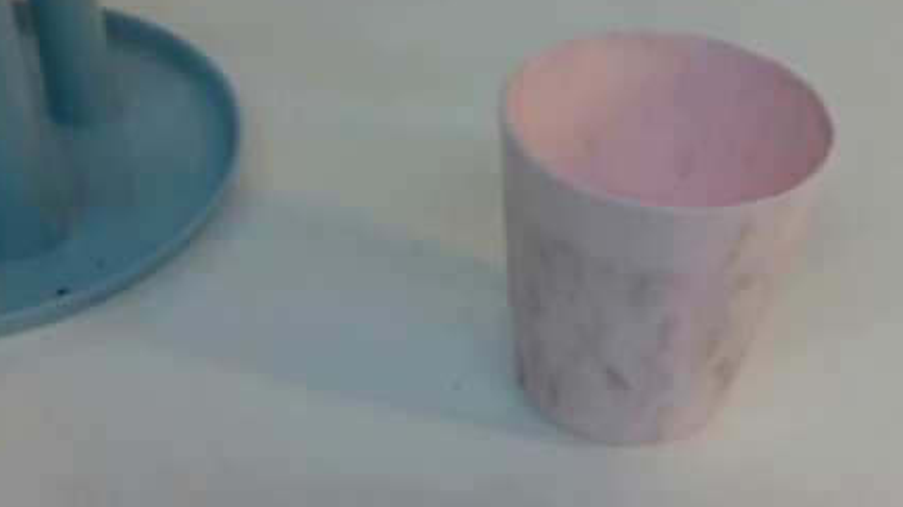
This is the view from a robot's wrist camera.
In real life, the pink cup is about 0.11 metres long.
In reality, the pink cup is 0.07 metres wide.
